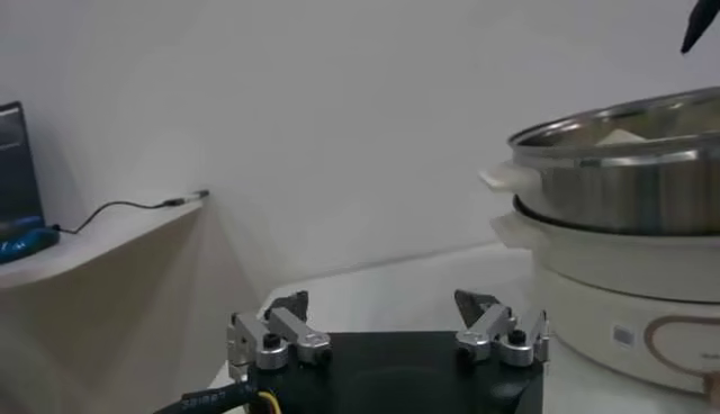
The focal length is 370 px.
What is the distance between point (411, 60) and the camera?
642 mm

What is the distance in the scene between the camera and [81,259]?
1.472 ft

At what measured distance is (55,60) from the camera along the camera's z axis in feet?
2.273

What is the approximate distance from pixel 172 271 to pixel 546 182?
2.413ft

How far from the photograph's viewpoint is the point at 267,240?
0.743 meters

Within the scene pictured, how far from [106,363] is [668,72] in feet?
4.159

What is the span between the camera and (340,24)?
0.637 metres

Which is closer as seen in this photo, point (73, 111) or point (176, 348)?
point (73, 111)

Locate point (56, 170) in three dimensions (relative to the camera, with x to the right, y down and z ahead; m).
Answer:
(-0.626, -0.082, 0.746)

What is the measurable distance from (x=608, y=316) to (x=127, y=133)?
81.8 centimetres

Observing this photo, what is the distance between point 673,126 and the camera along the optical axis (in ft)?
1.467

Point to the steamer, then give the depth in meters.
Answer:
[630, 168], 0.272 meters

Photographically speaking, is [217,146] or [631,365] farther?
[217,146]

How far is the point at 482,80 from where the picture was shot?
25.18 inches

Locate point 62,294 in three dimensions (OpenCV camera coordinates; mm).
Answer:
(-667, 185, 810)

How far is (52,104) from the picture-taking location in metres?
0.714

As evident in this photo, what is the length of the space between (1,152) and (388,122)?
2.429 ft

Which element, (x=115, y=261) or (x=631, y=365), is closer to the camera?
(x=631, y=365)
